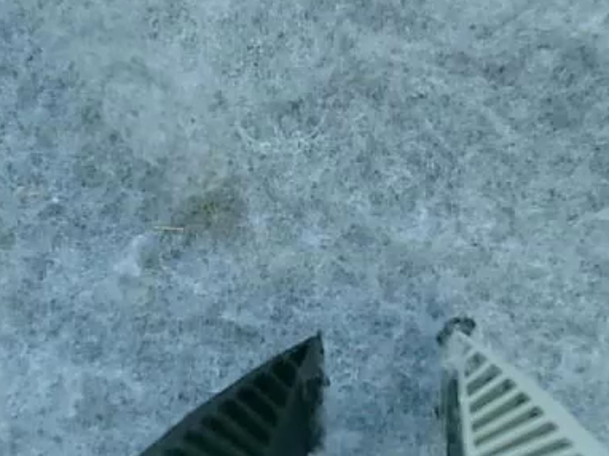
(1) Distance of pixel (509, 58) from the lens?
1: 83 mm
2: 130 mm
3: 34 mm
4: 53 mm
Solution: 2
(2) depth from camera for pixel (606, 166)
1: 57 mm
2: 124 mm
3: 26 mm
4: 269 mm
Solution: 2
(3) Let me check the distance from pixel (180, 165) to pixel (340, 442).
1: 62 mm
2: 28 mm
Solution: 1
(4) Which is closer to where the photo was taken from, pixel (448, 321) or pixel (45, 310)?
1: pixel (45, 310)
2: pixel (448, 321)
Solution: 2
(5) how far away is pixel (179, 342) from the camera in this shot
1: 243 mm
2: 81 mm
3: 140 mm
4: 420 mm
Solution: 3
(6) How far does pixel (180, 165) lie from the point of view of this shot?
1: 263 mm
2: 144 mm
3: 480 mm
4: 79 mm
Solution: 2
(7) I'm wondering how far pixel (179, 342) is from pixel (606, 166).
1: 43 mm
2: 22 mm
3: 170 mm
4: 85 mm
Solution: 4
